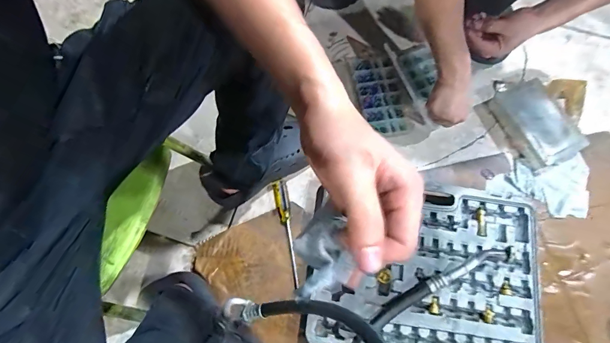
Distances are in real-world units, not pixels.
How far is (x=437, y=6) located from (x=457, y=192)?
36.9 cm

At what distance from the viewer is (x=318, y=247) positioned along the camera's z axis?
0.667 ft

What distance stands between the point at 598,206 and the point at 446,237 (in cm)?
38.4

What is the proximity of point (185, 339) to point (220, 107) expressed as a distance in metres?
0.346

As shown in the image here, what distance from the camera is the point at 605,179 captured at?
0.782 metres

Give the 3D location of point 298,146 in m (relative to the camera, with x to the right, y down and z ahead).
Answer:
(-0.014, -0.053, 0.705)

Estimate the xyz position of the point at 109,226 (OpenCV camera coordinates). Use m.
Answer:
(-0.294, 0.083, 0.506)

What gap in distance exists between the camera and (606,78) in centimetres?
87.0

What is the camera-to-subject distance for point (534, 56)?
2.989ft

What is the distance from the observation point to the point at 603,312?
2.310 ft

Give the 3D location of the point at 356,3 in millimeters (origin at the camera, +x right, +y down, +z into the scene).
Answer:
(139, -452, 902)

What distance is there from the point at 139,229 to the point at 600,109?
1.069 meters

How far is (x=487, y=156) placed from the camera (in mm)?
794

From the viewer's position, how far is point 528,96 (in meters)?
0.792

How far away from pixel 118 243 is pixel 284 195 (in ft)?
1.101

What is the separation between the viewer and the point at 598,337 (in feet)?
2.265

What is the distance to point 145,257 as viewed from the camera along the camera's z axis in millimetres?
693

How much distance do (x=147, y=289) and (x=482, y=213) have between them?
0.718 meters

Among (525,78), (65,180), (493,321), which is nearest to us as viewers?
(65,180)

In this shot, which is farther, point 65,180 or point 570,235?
point 570,235

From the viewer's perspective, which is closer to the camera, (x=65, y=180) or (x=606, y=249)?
(x=65, y=180)

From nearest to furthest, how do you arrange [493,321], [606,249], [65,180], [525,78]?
[65,180] < [493,321] < [606,249] < [525,78]

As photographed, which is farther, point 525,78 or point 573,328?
point 525,78
